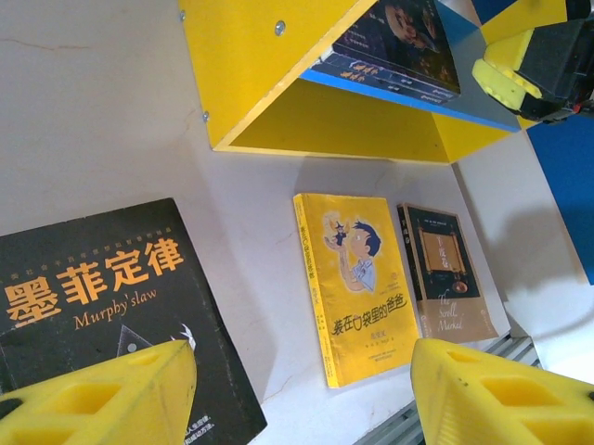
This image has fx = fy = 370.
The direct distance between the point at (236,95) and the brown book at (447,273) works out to 41cm.
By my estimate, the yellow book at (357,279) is 43cm from the camera.
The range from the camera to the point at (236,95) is 34cm.
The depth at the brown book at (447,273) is 56cm.
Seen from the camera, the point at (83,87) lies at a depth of 31cm.
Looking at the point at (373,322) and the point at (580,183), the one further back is the point at (580,183).
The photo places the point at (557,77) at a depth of 30cm.
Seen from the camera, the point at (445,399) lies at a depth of 7cm.
